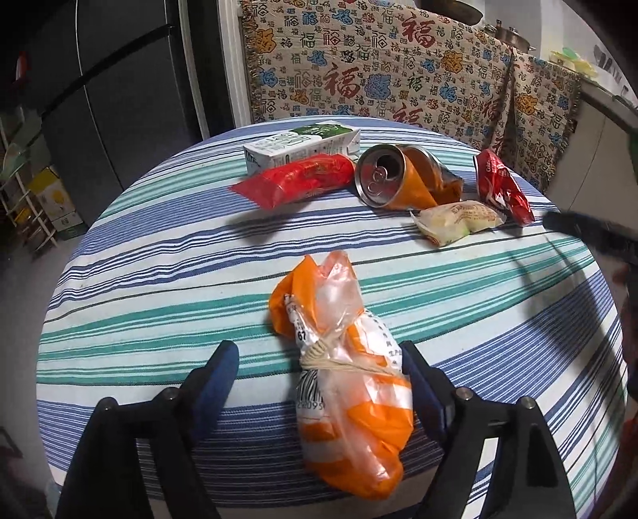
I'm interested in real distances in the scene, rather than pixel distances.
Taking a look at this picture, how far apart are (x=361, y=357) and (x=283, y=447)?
2.15 inches

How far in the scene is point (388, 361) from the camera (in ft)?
0.292

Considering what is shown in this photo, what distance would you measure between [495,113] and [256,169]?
3.319ft

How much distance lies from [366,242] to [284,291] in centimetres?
7.5

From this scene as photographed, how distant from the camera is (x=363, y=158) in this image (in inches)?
7.23

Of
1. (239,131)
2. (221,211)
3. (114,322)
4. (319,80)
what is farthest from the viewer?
(319,80)

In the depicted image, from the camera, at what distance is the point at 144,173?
710 mm

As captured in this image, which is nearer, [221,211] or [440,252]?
[440,252]

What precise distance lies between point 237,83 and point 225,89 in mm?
39

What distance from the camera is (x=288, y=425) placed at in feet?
0.311

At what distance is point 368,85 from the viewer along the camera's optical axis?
59.5 centimetres

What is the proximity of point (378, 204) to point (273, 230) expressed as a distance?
0.273 feet

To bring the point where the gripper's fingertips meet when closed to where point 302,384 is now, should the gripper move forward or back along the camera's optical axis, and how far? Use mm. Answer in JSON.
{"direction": "back", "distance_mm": 43}

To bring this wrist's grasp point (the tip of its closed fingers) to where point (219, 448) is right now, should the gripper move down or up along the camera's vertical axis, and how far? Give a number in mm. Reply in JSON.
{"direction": "down", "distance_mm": 44}

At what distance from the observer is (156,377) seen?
103 mm

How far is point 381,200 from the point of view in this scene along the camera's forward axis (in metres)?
0.178

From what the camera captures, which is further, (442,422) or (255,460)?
(255,460)

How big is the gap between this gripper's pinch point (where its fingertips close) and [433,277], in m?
0.085

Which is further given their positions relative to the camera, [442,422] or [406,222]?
[406,222]

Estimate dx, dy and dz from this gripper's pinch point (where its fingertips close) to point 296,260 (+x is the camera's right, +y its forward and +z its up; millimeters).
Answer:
(-12, 23, 45)

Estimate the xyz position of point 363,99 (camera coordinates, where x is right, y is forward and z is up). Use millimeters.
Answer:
(158, 636, 576)

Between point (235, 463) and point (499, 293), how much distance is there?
18.9 cm

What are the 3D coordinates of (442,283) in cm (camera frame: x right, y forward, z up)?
(8.2, 14.3, -0.5)

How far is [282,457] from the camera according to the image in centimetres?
8.5

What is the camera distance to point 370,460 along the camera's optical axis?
0.209 feet

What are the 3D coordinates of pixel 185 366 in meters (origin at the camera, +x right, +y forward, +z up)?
(-0.068, 0.109, -0.047)

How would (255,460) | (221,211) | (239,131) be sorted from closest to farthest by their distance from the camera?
(255,460), (221,211), (239,131)
